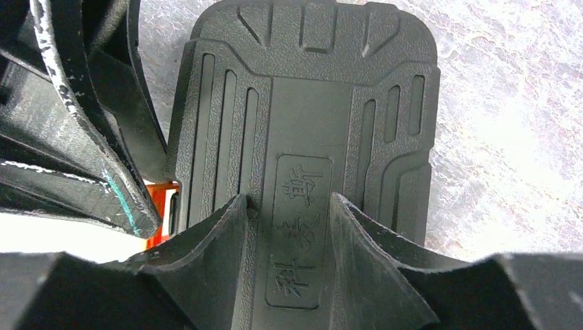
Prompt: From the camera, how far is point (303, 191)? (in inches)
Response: 5.9 in

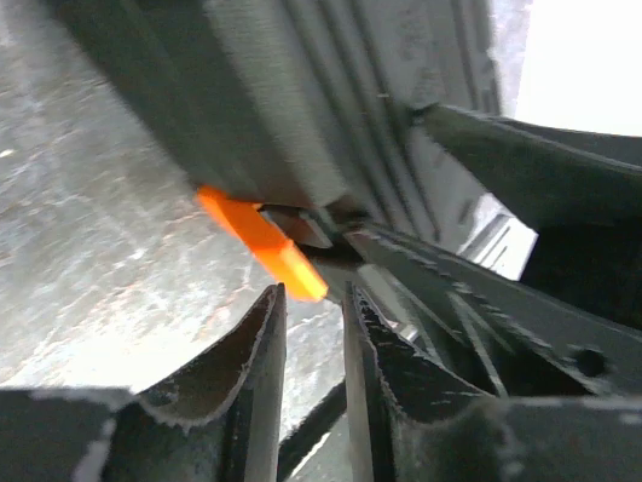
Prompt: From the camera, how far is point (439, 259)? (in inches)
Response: 6.2 in

